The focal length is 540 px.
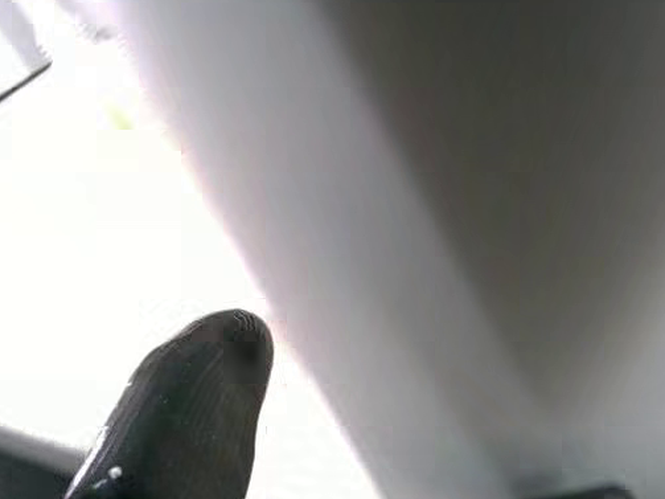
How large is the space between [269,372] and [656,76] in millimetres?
66

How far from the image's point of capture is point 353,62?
0.063 metres

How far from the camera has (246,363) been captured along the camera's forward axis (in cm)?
8.1

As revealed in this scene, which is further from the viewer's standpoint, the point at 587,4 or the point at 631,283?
the point at 631,283

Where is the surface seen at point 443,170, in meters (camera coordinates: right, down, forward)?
(0.013, -0.009, 0.063)

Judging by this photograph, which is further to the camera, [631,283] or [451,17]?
[631,283]

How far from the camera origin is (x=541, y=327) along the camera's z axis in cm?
7.1

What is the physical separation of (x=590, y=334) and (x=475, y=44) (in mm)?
45

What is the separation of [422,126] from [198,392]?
4.5cm

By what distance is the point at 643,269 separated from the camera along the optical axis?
7.0cm

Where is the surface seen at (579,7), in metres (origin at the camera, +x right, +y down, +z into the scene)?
(0.023, -0.022, 0.047)

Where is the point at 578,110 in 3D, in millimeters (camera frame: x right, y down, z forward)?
(25, -14, 53)

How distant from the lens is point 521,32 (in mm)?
47

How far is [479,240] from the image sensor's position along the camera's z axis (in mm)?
66

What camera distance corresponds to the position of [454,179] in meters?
0.063

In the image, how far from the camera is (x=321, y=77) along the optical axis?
0.206ft

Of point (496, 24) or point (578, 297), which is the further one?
point (578, 297)

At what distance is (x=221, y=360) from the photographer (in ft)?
0.255
